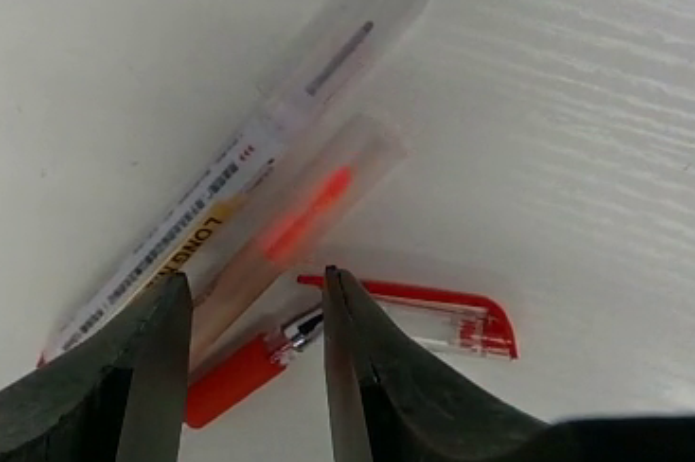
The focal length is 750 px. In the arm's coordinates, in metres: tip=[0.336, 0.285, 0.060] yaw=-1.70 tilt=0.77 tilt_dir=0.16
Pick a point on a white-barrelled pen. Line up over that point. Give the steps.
White-barrelled pen: at (279, 137)
Spot straight below the gripper: (290, 257)
Offset right in the image: about -0.003 m
Offset up in the image: about 0.028 m
Image right, in the arm's axes = (cos(yaw), sin(yaw)) = (cos(-1.70), sin(-1.70)) = (-0.129, -0.992)
Image up, in the arm's axes = (-sin(yaw), cos(yaw)) = (0.992, -0.129)
Move = offset right * image right + offset up * image up = -0.003 * (-0.129, -0.992) + 0.028 * (0.992, -0.129) = (0.028, -0.001) m
Goal = tip + move = (0.336, 0.285) + (0.028, -0.001) = (0.364, 0.284) m
Length of the move = sqrt(0.028^2 + (-0.001)^2) = 0.028 m
Lined up before moving (within 0.02 m)? 0.028 >= 0.02, so no
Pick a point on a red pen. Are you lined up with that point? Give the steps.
Red pen: at (421, 320)
Spot straight below the gripper: (290, 257)
Offset right in the image: about 0.030 m
Offset up in the image: about -0.014 m
Image right, in the arm's axes = (cos(yaw), sin(yaw)) = (cos(-1.70), sin(-1.70)) = (-0.129, -0.992)
Image up, in the arm's axes = (-sin(yaw), cos(yaw)) = (0.992, -0.129)
Move = offset right * image right + offset up * image up = 0.030 * (-0.129, -0.992) + (-0.014) * (0.992, -0.129) = (-0.018, -0.028) m
Goal = tip + move = (0.336, 0.285) + (-0.018, -0.028) = (0.318, 0.257) m
Length of the move = sqrt((-0.018)^2 + (-0.028)^2) = 0.033 m
Lined up (within 0.02 m)? 0.033 >= 0.02, so no
